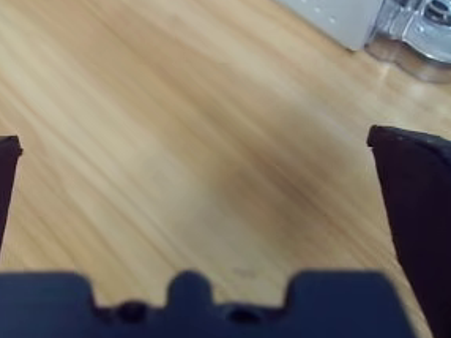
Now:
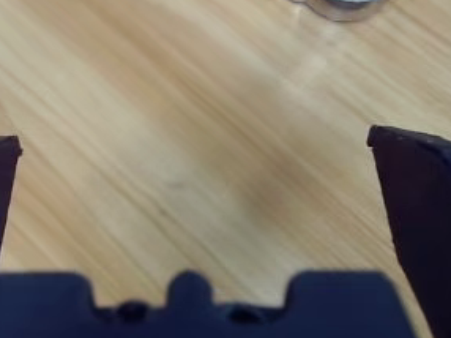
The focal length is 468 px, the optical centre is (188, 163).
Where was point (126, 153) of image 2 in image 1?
[192, 234]
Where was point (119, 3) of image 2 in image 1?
[183, 64]
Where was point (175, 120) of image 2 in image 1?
[247, 197]
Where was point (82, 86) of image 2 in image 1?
[144, 156]
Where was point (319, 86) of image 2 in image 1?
hidden
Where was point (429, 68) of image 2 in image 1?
out of view
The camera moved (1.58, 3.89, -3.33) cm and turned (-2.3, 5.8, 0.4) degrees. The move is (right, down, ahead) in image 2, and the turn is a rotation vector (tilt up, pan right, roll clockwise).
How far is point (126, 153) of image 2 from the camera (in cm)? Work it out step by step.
Same point in image 1: (192, 234)
Lens distortion: small
Without the rotation = (192, 234) rotated by (2.3, -5.8, -0.4) degrees = (145, 215)
Disparity in y = 215 − 153 = 62 px
Pixels from centre = 215 − 163 = 52 px
Depth = (focal length × move down − pixels from centre × move ahead) / disparity = (468 × 3.89 − 52 × (-3.33)) / 62 = (1820.52 − (-173.16)) / 62 = 1993.68 / 62 = 32.2 cm
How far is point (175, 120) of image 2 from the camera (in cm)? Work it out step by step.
Same point in image 1: (247, 197)
Lens distortion: small
Without the rotation = (247, 197) rotated by (2.3, -5.8, -0.4) degrees = (199, 178)
Disparity in y = 178 − 120 = 58 px
Pixels from centre = 178 − 163 = 15 px
Depth = (focal length × move down − pixels from centre × move ahead) / disparity = (468 × 3.89 − 15 × (-3.33)) / 58 = (1820.52 − (-49.95)) / 58 = 1870.47 / 58 = 32.2 cm
